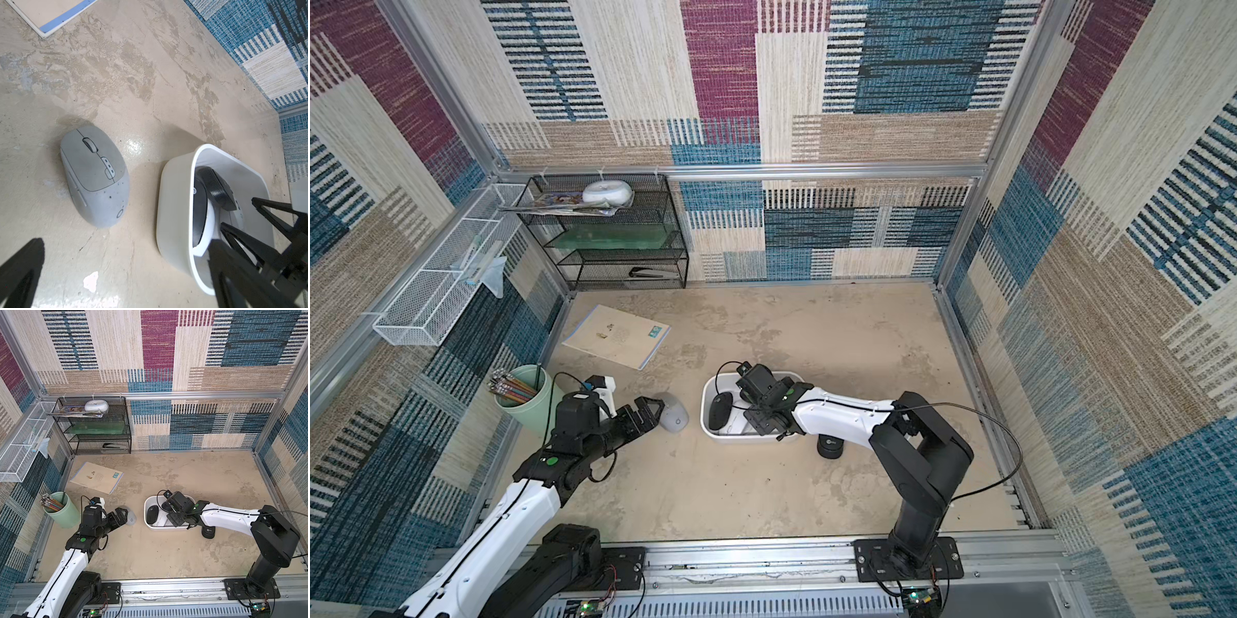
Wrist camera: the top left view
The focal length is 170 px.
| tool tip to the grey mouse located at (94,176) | 7.7 cm. |
